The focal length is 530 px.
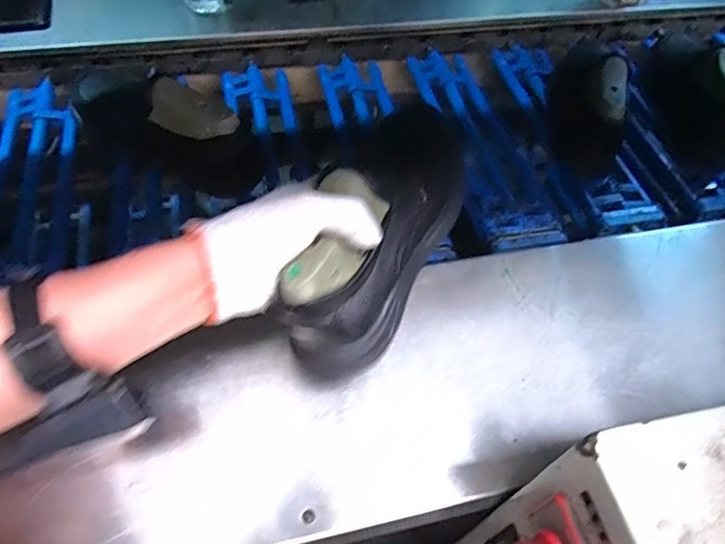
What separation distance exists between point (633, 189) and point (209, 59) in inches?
24.52

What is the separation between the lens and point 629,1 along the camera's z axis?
90.7 centimetres

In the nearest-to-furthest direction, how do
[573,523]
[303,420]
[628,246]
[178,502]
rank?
1. [573,523]
2. [178,502]
3. [303,420]
4. [628,246]

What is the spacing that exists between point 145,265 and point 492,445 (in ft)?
1.026

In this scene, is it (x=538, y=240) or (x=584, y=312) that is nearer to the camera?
(x=584, y=312)

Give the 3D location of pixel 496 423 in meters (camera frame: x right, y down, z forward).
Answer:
(0.116, 0.131, 0.460)

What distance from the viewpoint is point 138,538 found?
0.393 m

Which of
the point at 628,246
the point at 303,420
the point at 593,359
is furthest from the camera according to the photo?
the point at 628,246

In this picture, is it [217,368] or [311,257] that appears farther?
[217,368]

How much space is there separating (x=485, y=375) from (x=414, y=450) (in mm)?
97

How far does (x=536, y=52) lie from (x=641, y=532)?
0.822 meters

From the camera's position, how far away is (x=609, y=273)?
569 mm

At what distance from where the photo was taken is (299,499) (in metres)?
0.415

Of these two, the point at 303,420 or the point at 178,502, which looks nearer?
the point at 178,502

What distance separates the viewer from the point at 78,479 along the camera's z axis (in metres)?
0.411

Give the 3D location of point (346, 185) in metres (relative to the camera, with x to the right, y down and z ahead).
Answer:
(-0.011, -0.063, 0.383)

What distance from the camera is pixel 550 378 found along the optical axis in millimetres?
488

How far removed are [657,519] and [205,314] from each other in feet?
0.943

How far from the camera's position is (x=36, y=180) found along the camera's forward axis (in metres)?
0.645

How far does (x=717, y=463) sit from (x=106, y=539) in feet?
1.340

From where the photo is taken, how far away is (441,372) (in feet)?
1.579

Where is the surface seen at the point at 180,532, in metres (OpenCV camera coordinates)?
(-0.137, 0.195, 0.398)

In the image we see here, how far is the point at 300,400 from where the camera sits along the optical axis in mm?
462
